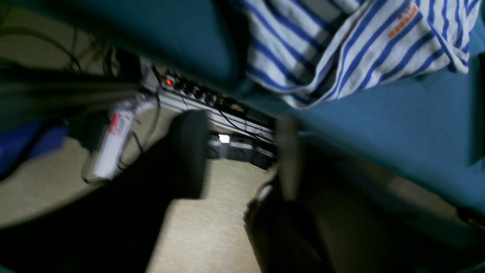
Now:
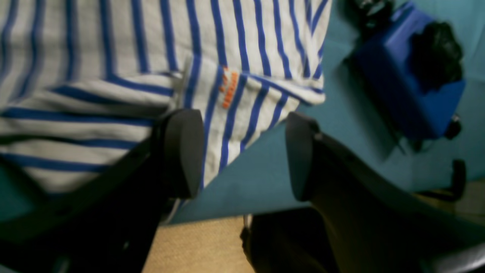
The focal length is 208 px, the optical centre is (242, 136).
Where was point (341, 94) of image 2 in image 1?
[472, 81]
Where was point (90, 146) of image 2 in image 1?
[279, 21]
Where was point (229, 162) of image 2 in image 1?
[366, 87]
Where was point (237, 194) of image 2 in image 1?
[352, 122]
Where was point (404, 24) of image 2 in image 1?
out of view
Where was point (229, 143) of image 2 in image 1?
[374, 71]
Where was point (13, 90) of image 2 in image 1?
out of view
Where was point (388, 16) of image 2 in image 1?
out of view
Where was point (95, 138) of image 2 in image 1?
[286, 15]
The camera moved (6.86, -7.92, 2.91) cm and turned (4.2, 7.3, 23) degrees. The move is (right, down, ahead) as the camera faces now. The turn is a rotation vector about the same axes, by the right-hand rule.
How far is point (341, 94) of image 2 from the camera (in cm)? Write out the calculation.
In image 1: (472, 81)
Lens distortion: too large to triangulate
Depth ≈ 21.1 cm
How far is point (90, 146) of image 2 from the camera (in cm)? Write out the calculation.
In image 1: (279, 21)
Lens distortion: small
Corrected for the turn = (279, 21) rotated by (-4.2, -7.3, -23) degrees = (209, 40)
Shift in x = 209 − 90 = 119 px
Pixels from centre = 209 − 242 = -33 px
Depth = (focal length × move right − pixels from centre × move ahead) ÷ shift = (208 × 6.86 − (-33) × 2.91) ÷ 119 = (1426.88 − (-96.03)) ÷ 119 = 1522.91 ÷ 119 = 12.8 cm
